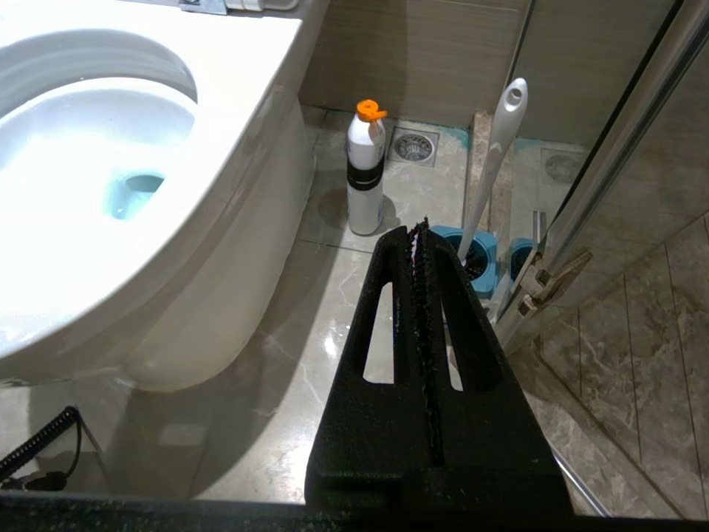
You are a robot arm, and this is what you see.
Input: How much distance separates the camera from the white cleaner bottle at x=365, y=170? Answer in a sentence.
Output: From the lens, the white cleaner bottle at x=365, y=170 is about 71.0 cm away.
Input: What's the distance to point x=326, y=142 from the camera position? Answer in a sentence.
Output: Point x=326, y=142 appears at a camera distance of 96.1 cm.
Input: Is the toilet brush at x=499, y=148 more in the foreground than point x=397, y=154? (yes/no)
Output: yes
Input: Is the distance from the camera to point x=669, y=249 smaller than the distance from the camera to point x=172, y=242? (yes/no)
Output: no
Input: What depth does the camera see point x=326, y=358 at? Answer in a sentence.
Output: Relative to the camera, point x=326, y=358 sits at a depth of 72.7 cm.
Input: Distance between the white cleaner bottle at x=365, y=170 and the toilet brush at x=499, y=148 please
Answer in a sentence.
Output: A straight line from the white cleaner bottle at x=365, y=170 to the toilet brush at x=499, y=148 would be 27.0 cm long.
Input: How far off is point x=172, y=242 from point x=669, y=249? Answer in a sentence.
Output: The distance separating point x=669, y=249 and point x=172, y=242 is roughly 81.8 cm.
